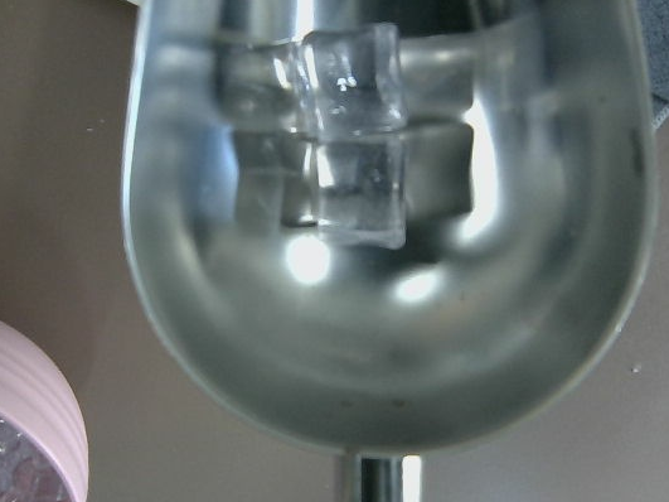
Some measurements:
Question: Which is more close to camera, the point at 103,312 or the point at 208,495? Reply in plain English.
Answer: Of the point at 103,312 and the point at 208,495, the one in front from the camera's view is the point at 103,312.

Question: Which is more close to camera, the point at 577,462 or the point at 102,81? Reply in plain English.
Answer: Of the point at 577,462 and the point at 102,81, the one in front from the camera's view is the point at 102,81.

Question: What is the distance between the point at 18,116 and the point at 102,81, measured point to point? (Unit: millimeters) Reply in plain English.
Answer: The point at 18,116 and the point at 102,81 sit about 47 mm from each other.

Question: the depth at the point at 25,370? (Unit: millimeters) Reply in plain English.
Answer: The distance between the lens and the point at 25,370 is 290 mm.

Question: Depth reading at the point at 18,116? (Unit: millimeters) Reply in plain English.
Answer: The distance between the lens and the point at 18,116 is 284 mm.

